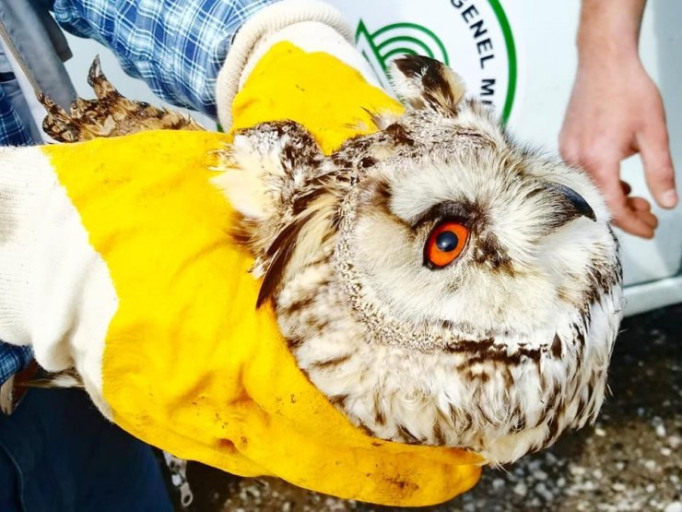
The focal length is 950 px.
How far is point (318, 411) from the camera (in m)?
0.316
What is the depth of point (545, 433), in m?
0.323
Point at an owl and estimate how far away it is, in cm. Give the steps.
Position in the image: (421, 263)
Opposite edges: (94, 69), (605, 374)
Apparent size = √((605 − 94)² + (374 − 69)²) = 595 px
Physical size ≈ 19.0 cm
Depth = focal length × physical size ÷ apparent size = 950 × 19.0 ÷ 595 = 30.3 cm
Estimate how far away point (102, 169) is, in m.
0.323
